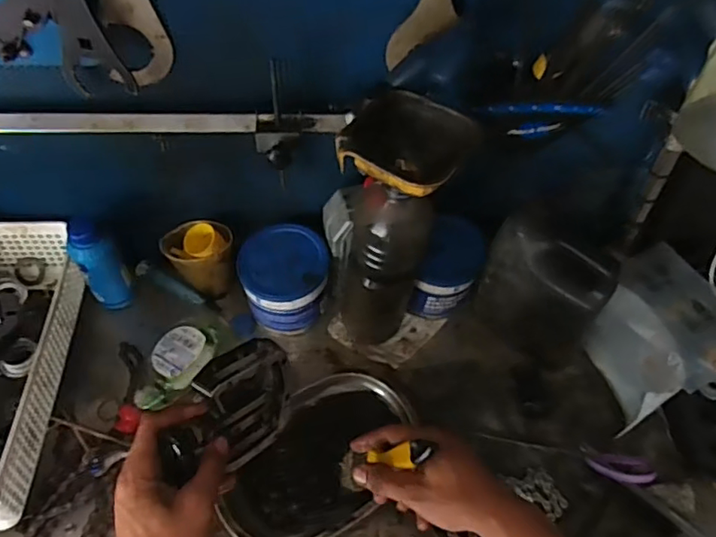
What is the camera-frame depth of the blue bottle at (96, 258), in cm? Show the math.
Edges: (72, 219), (125, 307)
Physical span across the line of sight ≈ 12.1 cm
Span in the image = √((125 − 72)² + (307 − 219)²) = 103 px
Focal length ≈ 570 px
Distance from the camera = focal length × physical span / span in the image = 570 × 12.1 / 103 = 67.0 cm
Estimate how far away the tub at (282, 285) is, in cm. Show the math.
Edges: (283, 223), (282, 334)
Physical span across the line of sight ≈ 13.5 cm
Span in the image = √((283 − 282)² + (334 − 223)²) = 111 px
Distance from the camera = focal length × physical span / span in the image = 570 × 13.5 / 111 = 69.3 cm
